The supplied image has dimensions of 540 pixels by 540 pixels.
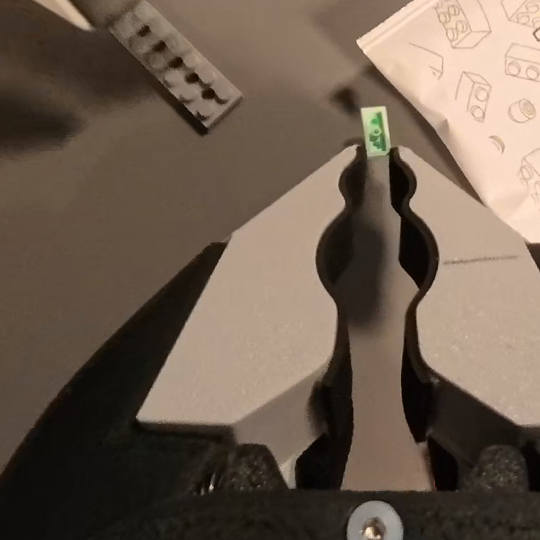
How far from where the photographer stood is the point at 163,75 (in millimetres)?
167

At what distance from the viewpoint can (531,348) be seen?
0.07m

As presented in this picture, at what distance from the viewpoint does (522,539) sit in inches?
1.95

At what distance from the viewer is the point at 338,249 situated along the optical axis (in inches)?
4.09

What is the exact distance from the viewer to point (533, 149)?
13.7cm
